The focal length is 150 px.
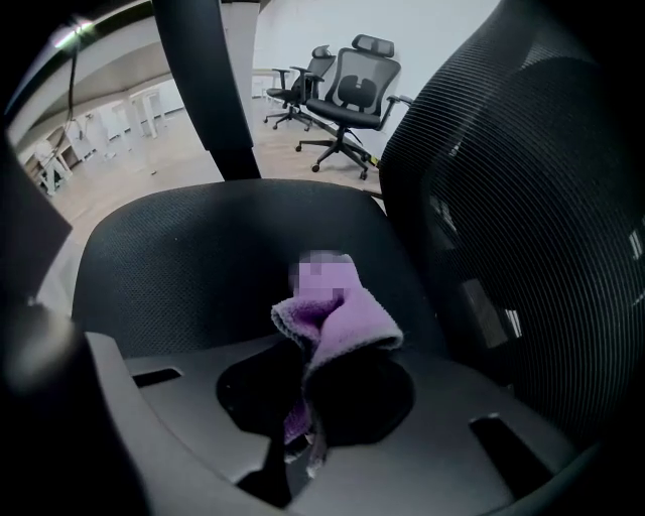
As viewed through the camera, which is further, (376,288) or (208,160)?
(208,160)

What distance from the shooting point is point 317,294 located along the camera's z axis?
0.098 metres

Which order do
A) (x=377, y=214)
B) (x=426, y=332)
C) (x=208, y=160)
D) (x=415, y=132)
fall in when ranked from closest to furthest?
(x=415, y=132) < (x=426, y=332) < (x=377, y=214) < (x=208, y=160)

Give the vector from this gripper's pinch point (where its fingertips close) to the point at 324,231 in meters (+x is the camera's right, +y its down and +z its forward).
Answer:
(0.008, -0.077, 0.040)

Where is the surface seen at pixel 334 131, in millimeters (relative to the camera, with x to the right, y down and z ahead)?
(131, -1529, 1565)

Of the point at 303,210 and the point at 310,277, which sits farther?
the point at 303,210

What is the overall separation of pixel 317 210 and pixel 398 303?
12.7 centimetres

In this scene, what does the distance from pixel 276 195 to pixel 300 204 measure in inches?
1.09

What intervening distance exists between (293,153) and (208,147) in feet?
4.172

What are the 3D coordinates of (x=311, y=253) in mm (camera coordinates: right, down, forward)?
(-10, -2, 133)

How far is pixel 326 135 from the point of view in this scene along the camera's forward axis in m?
1.544

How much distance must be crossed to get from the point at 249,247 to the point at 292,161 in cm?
121.3

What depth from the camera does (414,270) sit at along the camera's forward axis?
0.174m

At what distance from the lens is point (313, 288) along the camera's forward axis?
104mm

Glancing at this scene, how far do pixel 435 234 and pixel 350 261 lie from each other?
109 mm

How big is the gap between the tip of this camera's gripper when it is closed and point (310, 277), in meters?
0.037

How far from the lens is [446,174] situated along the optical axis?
10.5 centimetres

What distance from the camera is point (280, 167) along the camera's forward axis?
0.998 m

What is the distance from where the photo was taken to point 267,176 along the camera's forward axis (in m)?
0.918

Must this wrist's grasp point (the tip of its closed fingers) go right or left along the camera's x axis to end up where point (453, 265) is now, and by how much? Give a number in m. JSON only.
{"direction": "right", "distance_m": 0.146}

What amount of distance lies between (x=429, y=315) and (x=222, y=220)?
0.782 ft

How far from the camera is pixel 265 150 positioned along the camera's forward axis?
1.110 meters

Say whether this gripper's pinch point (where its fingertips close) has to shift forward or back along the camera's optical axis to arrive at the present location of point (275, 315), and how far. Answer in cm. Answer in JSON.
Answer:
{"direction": "back", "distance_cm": 2.9}

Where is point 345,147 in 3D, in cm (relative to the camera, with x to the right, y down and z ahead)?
(17.5, -86.8, 106.6)

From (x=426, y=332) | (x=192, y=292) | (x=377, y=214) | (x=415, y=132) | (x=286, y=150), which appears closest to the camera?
(x=192, y=292)

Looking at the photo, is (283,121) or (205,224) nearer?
(205,224)

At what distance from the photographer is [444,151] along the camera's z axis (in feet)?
0.316
